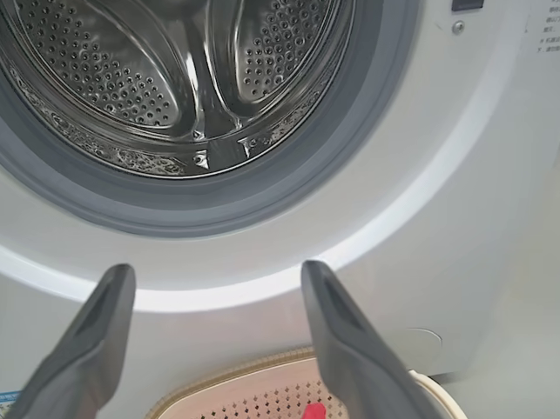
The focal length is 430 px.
Looking through the camera, the point at (448, 176) is about 30.3 cm away.
From the lens, the point at (295, 256) is about 33.3 cm away.
The camera depth at the point at (280, 188) is 30.6 cm.
The estimated depth of the point at (477, 45) from the camera is 26.1 cm.
The point at (421, 139) sits 29.2 cm from the camera.
As the crow flies, the point at (512, 10) to the point at (421, 139) is 8.3 cm.
The distance from the camera to the point at (320, 157) is 29.2 cm.
